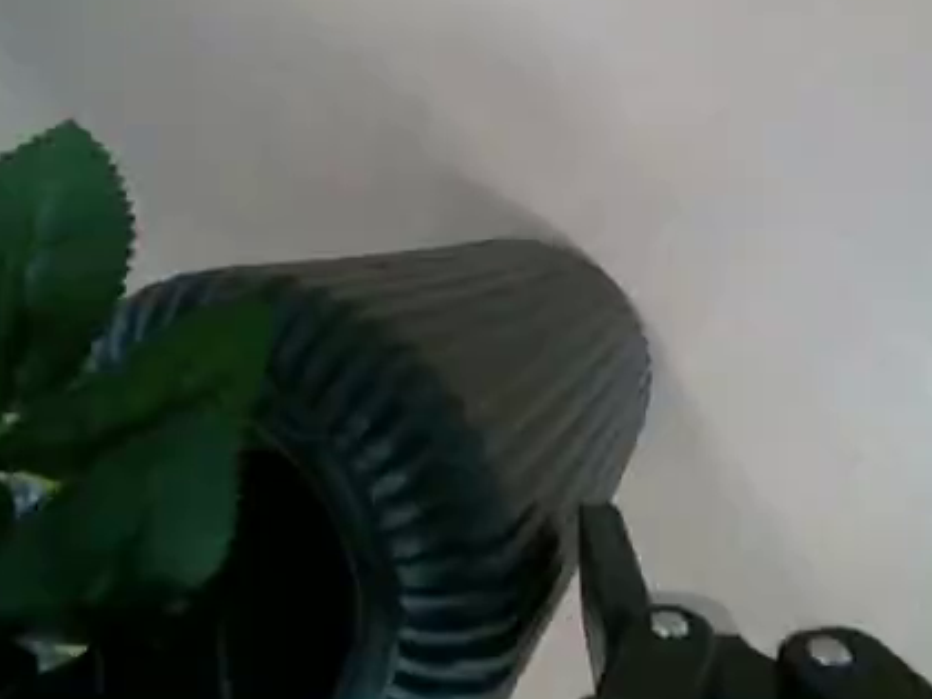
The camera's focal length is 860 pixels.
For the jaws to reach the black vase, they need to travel 0.5cm to the right, 2.9cm up and 0.8cm back.
